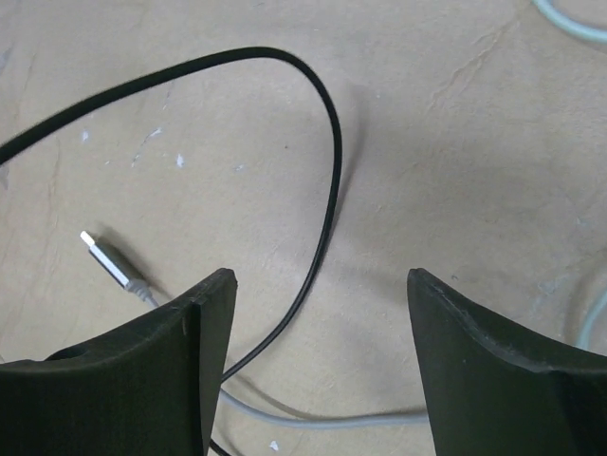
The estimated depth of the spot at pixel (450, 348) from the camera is 4 inches.
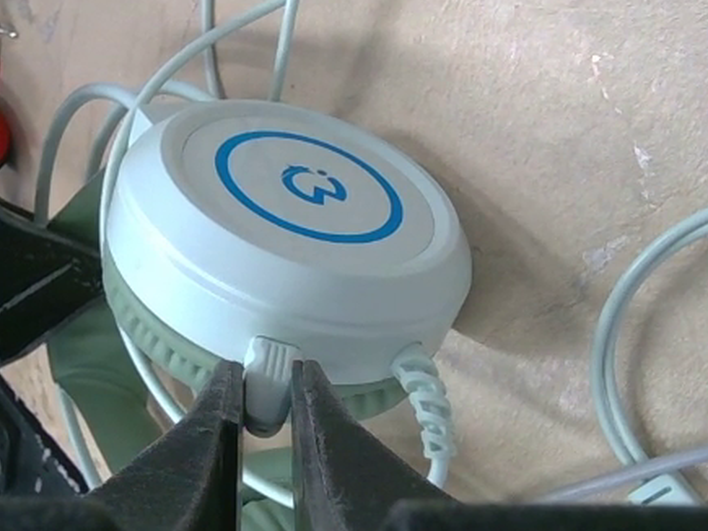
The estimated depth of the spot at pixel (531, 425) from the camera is 8 inches.
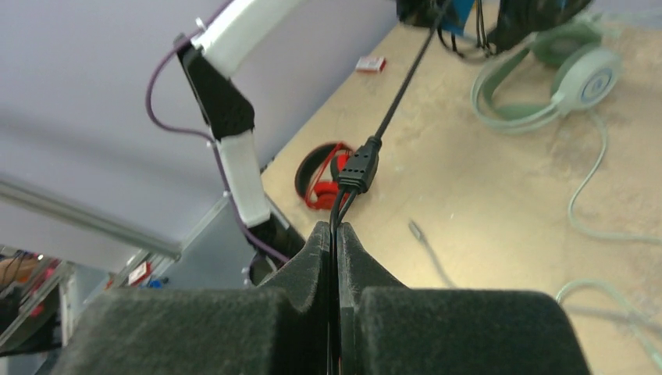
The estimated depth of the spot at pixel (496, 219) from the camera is 23 inches.
